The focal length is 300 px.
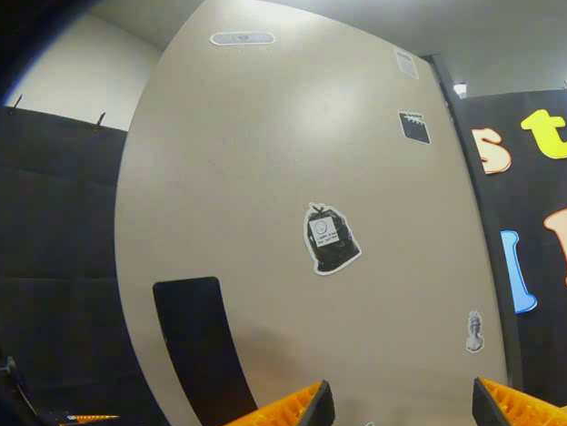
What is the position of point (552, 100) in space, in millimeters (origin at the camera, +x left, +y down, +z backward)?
(-1015, -619, -742)

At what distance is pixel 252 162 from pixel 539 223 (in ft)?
2.91

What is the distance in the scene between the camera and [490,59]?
1.13m

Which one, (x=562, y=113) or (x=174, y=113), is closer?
(x=174, y=113)

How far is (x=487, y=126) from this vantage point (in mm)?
847

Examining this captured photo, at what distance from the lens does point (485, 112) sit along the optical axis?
87.3 centimetres

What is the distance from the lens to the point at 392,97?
282 mm

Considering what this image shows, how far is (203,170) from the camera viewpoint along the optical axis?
0.566 feet

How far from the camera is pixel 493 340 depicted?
226mm

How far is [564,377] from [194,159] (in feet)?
3.31

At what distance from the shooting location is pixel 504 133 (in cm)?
80.1

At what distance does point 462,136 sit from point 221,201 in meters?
0.30

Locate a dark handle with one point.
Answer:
[202,347]

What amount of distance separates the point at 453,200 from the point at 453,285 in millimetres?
104

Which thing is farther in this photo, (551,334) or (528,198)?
(528,198)

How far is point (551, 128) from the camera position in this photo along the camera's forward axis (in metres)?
0.71

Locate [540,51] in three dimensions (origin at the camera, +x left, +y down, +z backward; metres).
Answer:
(-1.258, -1.187, -0.934)

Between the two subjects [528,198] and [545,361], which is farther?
[528,198]
